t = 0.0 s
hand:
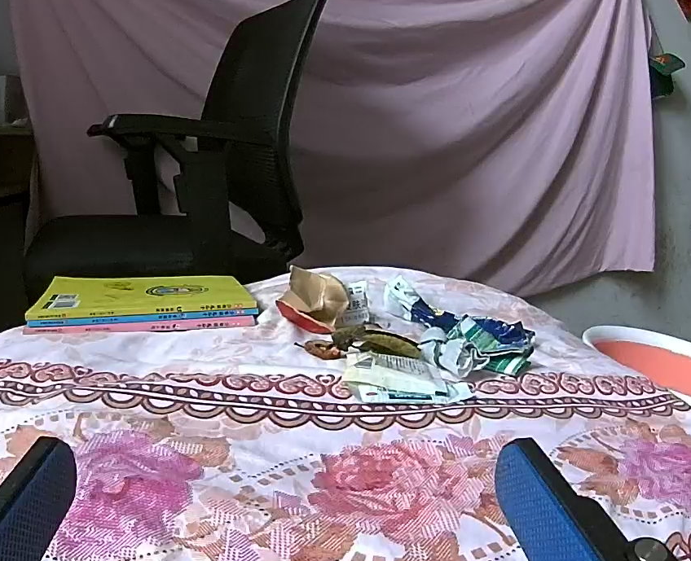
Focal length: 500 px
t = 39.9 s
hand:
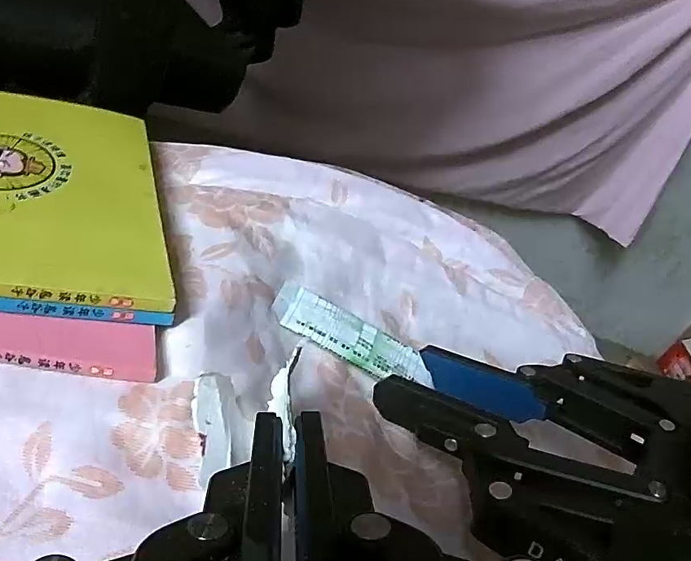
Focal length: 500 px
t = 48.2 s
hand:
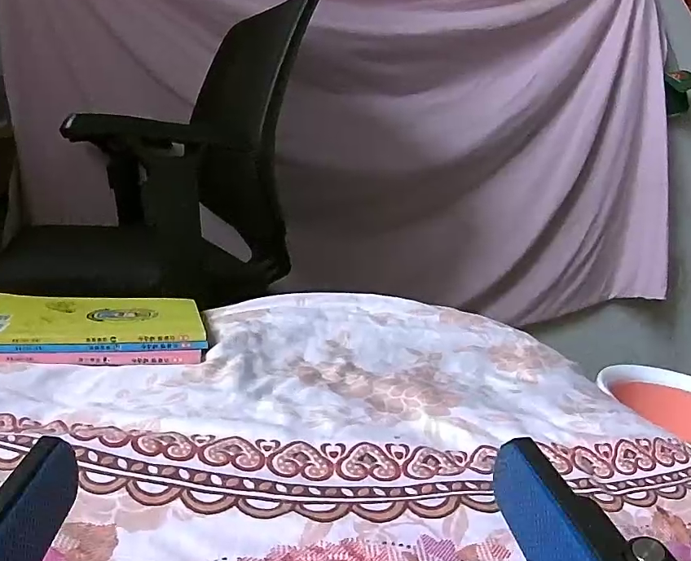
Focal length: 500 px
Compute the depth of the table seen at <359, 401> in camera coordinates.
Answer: 30.3 cm
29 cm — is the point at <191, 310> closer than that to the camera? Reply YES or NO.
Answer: NO
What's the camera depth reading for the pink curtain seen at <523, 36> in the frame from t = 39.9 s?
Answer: 94.0 cm
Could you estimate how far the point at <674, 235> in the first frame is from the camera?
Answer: 157.7 cm
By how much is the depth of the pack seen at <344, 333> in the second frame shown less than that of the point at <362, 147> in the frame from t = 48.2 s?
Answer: 94.9 cm
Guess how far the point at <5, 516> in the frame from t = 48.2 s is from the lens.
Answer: 6.6 cm
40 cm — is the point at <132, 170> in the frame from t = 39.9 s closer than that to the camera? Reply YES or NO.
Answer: YES
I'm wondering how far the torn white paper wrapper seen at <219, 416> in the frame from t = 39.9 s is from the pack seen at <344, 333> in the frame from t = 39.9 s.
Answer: 6.9 cm
